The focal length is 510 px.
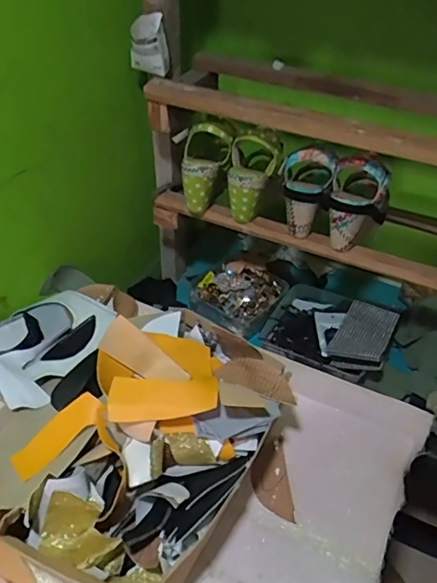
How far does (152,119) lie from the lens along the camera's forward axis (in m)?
0.852

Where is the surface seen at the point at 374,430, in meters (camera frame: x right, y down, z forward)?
(0.218, 0.194, 0.695)

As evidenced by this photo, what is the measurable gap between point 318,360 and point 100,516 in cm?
47.9

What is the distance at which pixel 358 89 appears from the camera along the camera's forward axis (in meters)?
0.828

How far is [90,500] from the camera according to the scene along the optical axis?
1.677ft

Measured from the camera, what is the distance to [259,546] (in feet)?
1.897

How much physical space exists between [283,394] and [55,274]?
1.511ft

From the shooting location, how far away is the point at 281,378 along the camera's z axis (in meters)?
0.624

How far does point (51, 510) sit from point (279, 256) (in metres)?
0.823

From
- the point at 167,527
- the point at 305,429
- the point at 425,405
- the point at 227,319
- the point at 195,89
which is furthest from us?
the point at 227,319

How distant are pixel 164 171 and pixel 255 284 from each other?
0.283 metres

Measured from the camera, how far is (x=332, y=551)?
581 mm

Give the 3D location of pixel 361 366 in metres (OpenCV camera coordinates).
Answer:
(0.244, 0.128, 0.856)

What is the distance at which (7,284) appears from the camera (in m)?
0.770

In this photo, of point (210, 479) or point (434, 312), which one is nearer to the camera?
point (210, 479)

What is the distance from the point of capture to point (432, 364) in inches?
37.02

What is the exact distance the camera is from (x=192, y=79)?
3.119 feet

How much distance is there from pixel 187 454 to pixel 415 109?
63.9 cm

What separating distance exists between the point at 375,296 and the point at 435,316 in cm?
19.5

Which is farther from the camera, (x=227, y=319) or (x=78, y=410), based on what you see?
(x=227, y=319)

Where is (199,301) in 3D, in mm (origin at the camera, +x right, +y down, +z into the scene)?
(-38, 20, 1012)

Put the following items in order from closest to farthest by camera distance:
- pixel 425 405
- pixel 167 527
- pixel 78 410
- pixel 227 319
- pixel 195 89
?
pixel 167 527
pixel 78 410
pixel 195 89
pixel 425 405
pixel 227 319

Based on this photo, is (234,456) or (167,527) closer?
(167,527)
